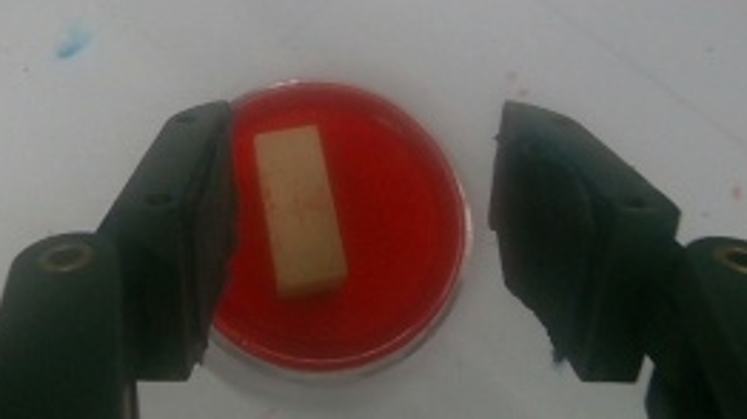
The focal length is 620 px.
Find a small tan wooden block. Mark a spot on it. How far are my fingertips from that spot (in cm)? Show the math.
Where the fingertips would meet: pixel (364, 169), depth ≈ 11.2 cm
Small tan wooden block: pixel (292, 175), depth ≈ 13.9 cm
Ahead = object depth - fingertip depth = 13.9 - 11.2 = 2.7 cm
Right of the fingertips ≈ -1.4 cm
Down from the fingertips ≈ 0.3 cm
Distance = √(ahead² + right² + down²) = √(2.7² + (-1.4)² + 0.3²) = 3.1 cm
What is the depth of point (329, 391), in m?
0.16
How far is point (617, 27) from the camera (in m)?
0.21
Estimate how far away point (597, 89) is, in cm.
19.7
